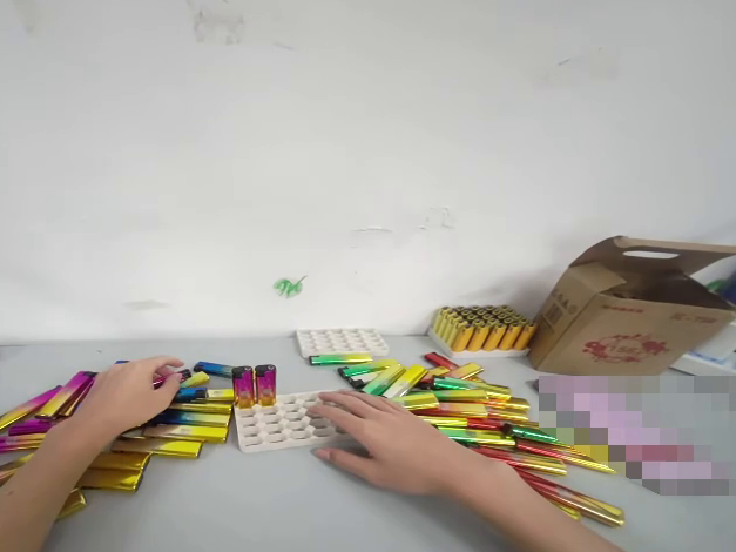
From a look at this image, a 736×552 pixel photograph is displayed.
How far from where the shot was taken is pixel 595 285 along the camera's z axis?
0.486 m

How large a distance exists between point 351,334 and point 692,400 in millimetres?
438

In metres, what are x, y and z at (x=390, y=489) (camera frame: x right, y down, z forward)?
(0.018, 0.220, 0.276)

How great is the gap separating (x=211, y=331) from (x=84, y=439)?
27.7 cm

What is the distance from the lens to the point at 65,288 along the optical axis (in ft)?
1.313

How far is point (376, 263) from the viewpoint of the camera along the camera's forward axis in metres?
0.514

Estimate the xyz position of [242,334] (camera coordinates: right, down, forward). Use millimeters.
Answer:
(-184, 113, 513)

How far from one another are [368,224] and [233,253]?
171 mm

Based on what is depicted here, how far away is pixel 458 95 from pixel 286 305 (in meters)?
0.347

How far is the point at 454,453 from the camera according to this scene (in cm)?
28.3

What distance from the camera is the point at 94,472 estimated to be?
0.819 ft

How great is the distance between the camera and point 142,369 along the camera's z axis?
1.003 feet

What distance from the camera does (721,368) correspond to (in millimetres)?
570

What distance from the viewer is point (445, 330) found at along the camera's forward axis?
55.1cm

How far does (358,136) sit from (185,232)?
230 millimetres

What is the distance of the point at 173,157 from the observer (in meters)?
0.398

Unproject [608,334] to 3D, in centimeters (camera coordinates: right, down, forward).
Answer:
(26.5, 9.5, 49.8)

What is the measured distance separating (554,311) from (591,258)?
0.090 m
